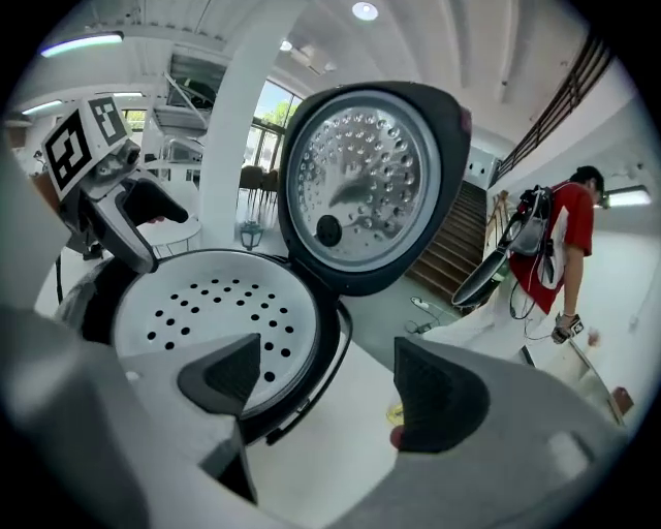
1. The point at [383, 192] is how far from the camera? Roughly is fine. Reply in plain English.
The point at [383, 192] appears at a camera distance of 155 mm.
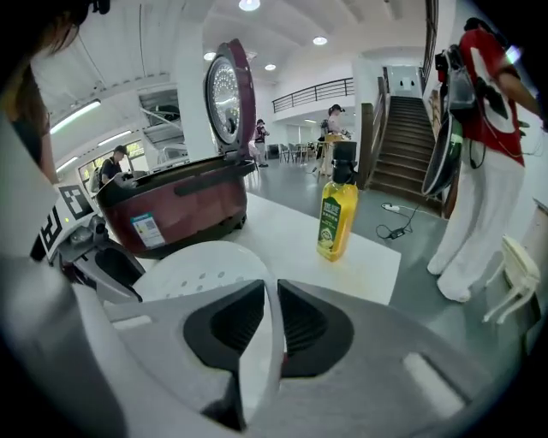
2. The point at [215, 169] is how far from the camera? Roughly is fine. Reply in plain English.
The point at [215, 169] appears at a camera distance of 225 mm.
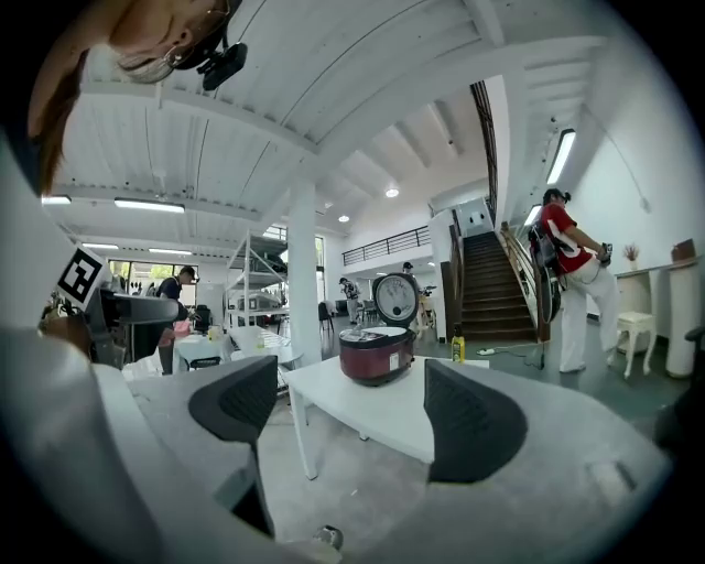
3. The point at [358, 263] is how far from the camera? Roughly is fine. Reply in plain English.
The point at [358, 263] appears at a camera distance of 8345 mm.
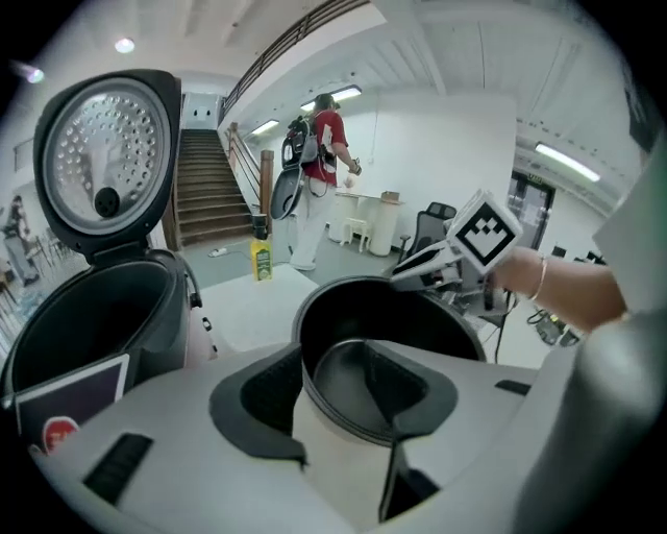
4. The point at [395, 173] is how far from the camera? Roughly is fine. Reply in plain English.
The point at [395, 173] appears at a camera distance of 2072 mm.
